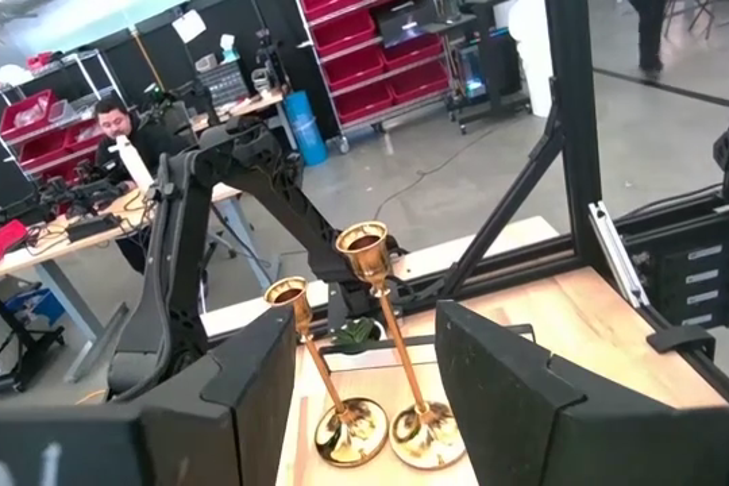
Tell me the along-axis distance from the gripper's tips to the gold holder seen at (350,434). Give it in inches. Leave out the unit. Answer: 7.7
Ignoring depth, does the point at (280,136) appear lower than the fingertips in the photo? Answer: no
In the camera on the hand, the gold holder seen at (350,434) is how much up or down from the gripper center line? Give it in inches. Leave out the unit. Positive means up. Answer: -8.6
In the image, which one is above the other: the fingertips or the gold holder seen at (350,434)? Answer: the fingertips
